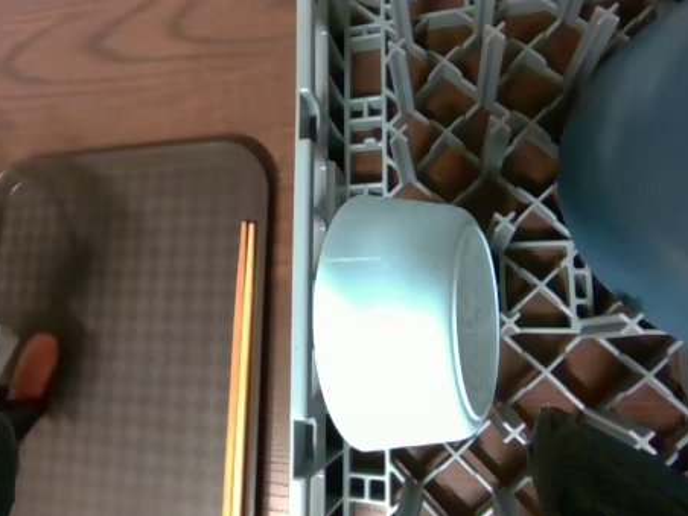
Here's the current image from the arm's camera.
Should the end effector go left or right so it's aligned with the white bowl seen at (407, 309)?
Right, judging by the image.
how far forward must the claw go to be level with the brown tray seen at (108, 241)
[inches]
13.2 inches forward.
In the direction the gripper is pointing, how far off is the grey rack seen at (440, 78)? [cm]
The grey rack seen at (440, 78) is 31.0 centimeters ahead.
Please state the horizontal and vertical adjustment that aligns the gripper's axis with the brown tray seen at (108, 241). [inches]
In gripper coordinates, pointing the fingers straight at the brown tray seen at (108, 241) calls for a shift of 6.0 inches to the left and 3.4 inches down.
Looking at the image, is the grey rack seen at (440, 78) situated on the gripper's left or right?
Right, I think.
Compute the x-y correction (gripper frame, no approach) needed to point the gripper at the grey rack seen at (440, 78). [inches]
The alignment correction needed for the grey rack seen at (440, 78) in the gripper's frame is 4.5 inches to the right and 2.0 inches up.
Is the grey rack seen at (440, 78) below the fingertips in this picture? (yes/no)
No.
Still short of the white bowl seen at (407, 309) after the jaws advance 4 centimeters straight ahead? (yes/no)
yes
